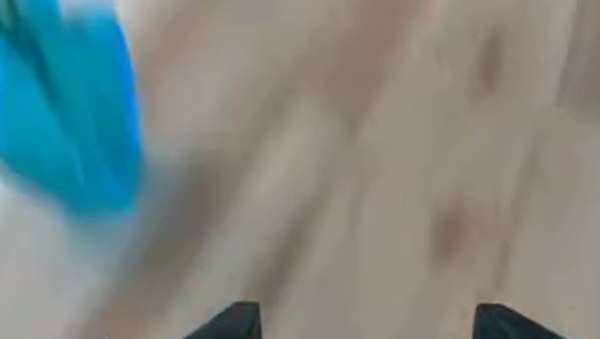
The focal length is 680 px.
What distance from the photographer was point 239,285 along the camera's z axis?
0.335m

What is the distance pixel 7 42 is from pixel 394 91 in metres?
0.211

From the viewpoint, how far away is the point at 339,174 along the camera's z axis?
0.371 m

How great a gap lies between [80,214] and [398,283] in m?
0.175

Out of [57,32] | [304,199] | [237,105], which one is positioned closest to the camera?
[57,32]

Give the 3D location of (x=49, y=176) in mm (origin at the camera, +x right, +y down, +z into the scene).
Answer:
(-122, 4, 332)

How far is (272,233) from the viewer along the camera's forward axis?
1.155ft

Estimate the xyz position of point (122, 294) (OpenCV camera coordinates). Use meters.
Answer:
(-0.089, 0.063, 0.339)

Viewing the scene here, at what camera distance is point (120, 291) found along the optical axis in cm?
34.0

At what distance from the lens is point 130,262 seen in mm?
350

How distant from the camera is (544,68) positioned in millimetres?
404

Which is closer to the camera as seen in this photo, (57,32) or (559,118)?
(57,32)

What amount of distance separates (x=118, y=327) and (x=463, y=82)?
238 mm

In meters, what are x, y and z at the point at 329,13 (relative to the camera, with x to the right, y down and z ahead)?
(0.019, -0.101, 0.452)

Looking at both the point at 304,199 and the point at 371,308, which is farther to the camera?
the point at 304,199

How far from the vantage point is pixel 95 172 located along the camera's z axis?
13.34 inches

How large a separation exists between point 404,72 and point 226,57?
11.2 centimetres

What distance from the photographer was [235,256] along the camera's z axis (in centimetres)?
34.5

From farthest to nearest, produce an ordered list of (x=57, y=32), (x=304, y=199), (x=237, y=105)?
(x=237, y=105), (x=304, y=199), (x=57, y=32)

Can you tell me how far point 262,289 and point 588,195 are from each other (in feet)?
0.572

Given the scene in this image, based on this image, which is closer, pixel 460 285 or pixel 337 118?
pixel 460 285

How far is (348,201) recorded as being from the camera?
0.360 metres

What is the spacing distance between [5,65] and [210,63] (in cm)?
15.5
